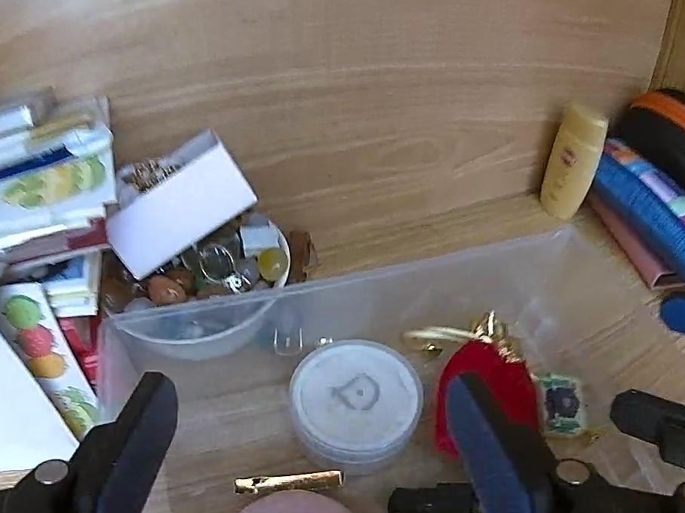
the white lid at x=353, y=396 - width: 6.2 centimetres
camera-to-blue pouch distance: 27.3 centimetres
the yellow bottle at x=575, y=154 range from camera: 32.9 centimetres
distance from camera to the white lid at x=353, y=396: 21.2 centimetres
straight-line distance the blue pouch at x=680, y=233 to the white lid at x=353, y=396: 28.2 centimetres
